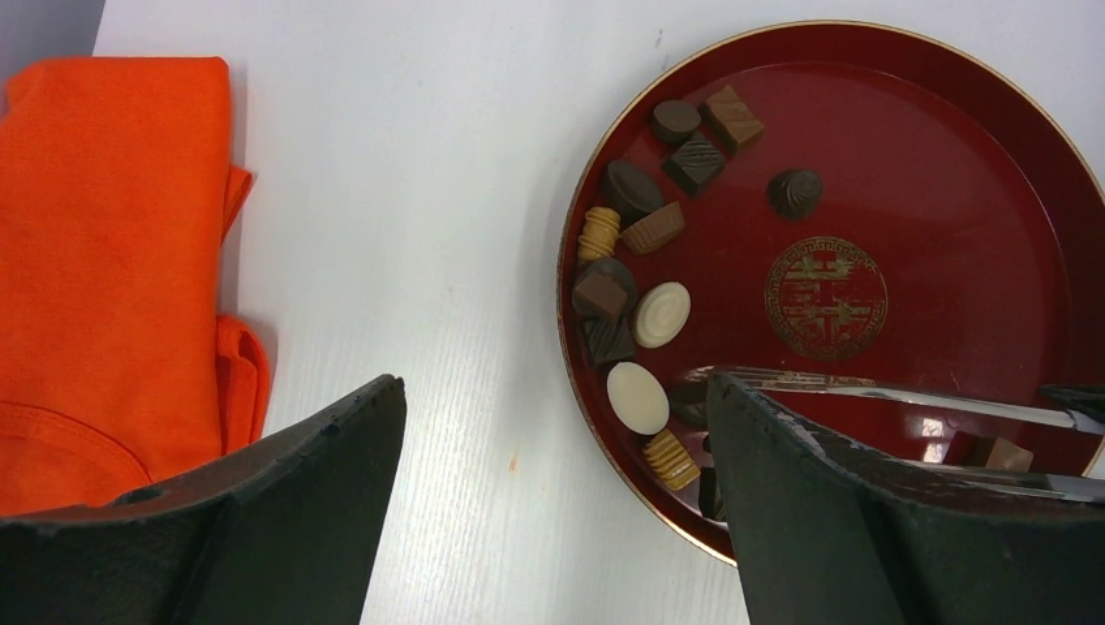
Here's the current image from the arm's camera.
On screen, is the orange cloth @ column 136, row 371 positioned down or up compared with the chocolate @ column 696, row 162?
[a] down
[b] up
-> [a] down
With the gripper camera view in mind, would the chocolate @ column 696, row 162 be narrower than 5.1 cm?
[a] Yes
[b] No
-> [a] Yes
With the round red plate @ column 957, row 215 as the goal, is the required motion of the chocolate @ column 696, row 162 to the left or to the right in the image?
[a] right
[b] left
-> [a] right
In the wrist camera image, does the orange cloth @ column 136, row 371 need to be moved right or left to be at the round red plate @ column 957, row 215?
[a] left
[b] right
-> [b] right
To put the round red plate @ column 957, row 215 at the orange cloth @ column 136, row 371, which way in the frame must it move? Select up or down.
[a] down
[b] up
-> [a] down
